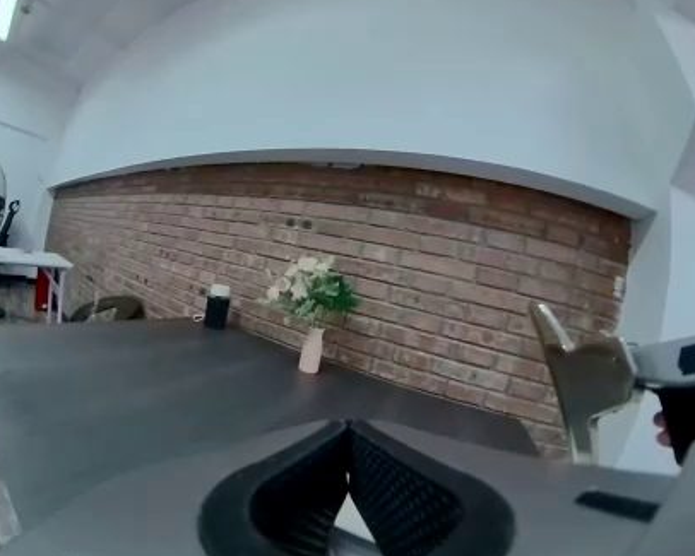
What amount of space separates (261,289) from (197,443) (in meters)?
0.693

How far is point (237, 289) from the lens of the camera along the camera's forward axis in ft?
3.268

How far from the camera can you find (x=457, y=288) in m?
0.732

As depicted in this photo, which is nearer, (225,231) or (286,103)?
(286,103)

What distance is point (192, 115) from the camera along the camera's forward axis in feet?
3.363

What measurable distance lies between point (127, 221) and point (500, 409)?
7.119 feet

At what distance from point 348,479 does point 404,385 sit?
72.2 centimetres

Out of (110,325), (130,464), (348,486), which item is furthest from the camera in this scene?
(110,325)

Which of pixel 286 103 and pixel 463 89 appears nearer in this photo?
pixel 463 89

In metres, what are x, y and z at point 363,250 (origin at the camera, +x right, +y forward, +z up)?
(0.053, 0.837, 0.089)

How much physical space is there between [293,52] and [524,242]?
111.1 cm

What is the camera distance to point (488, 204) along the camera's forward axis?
2.363 feet

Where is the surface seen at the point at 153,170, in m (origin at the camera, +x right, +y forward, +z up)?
(-1.133, 1.249, 0.647)

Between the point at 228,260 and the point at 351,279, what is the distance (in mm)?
549

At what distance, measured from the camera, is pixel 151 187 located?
1.299m

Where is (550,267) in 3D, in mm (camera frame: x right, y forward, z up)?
(592, 648, 35)

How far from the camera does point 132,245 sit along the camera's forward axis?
1.320m

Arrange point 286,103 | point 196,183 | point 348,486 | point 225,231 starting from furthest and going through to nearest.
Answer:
point 196,183 > point 225,231 > point 286,103 > point 348,486

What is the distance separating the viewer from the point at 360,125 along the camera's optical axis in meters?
0.732

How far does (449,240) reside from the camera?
752mm

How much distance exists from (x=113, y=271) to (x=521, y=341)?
87.31 inches

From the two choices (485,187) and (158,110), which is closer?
(485,187)

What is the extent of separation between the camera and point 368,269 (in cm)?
82.6
